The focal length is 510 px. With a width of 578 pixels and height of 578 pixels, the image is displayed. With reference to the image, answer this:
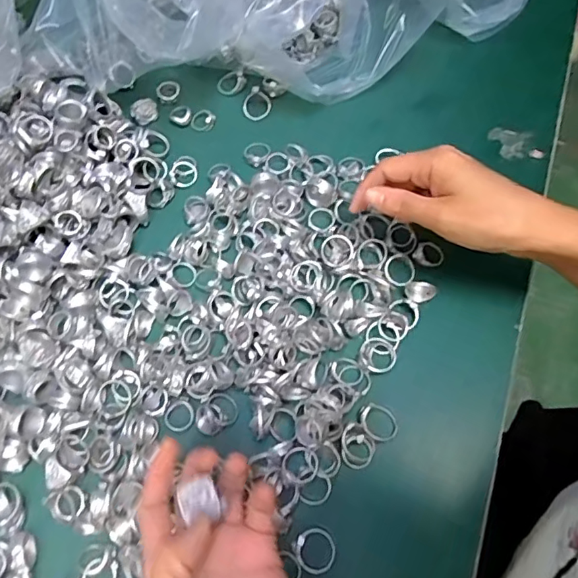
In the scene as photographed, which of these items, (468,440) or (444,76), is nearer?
(468,440)

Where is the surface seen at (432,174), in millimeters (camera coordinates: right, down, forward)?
(90, -74, 334)

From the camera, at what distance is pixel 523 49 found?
48.0 cm

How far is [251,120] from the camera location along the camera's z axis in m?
0.467

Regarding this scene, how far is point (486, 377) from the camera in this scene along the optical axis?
1.365 ft

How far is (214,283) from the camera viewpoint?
39.7 cm

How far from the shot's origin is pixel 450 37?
1.621 ft

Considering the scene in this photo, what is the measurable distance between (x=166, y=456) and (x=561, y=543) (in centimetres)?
20.9

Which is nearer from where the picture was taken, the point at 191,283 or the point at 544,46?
the point at 191,283

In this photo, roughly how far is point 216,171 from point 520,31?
31.1cm

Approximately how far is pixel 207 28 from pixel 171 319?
0.271 meters

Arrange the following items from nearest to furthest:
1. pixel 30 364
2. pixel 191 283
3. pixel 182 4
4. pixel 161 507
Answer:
1. pixel 161 507
2. pixel 30 364
3. pixel 191 283
4. pixel 182 4

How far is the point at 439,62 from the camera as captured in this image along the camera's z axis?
0.478 m

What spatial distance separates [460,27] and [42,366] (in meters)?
0.481

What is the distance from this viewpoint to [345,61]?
1.524ft

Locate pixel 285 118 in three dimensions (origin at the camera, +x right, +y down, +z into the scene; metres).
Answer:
(-0.005, -0.159, 0.469)

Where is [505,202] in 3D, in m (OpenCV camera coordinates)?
(0.128, -0.053, 0.318)

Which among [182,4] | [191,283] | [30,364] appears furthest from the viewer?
[182,4]

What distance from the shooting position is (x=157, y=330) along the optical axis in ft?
1.270

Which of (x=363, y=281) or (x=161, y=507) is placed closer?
(x=161, y=507)

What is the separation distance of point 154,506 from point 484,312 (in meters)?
0.274

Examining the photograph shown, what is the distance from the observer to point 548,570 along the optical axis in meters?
0.297

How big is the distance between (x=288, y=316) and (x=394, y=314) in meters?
0.078
